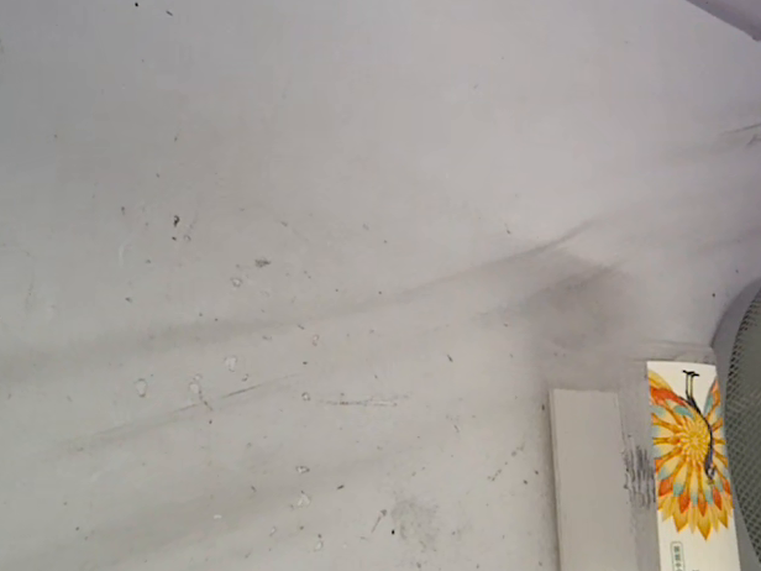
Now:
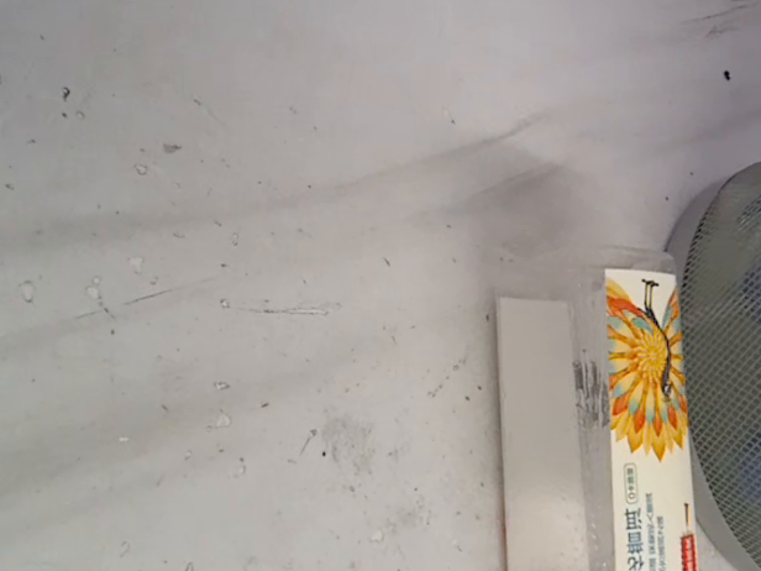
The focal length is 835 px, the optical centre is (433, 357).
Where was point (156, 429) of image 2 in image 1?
[245, 507]
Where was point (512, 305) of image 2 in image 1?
[564, 396]
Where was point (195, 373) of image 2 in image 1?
[280, 458]
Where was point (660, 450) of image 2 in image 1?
[705, 529]
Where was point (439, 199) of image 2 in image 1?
[496, 301]
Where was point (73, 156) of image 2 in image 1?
[181, 272]
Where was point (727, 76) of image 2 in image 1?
out of view
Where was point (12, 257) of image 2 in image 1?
[130, 359]
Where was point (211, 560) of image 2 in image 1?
out of view
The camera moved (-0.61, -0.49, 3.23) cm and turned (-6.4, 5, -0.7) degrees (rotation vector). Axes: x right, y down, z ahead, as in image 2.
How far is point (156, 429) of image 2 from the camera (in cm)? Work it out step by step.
In image 1: (245, 507)
Lens distortion: small, but non-square pixels can throw off triangulation
Depth by eye ~ 26.6 cm
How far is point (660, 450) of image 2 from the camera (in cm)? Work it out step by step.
In image 1: (705, 529)
Lens distortion: small, but non-square pixels can throw off triangulation
Depth by eye ~ 29.5 cm
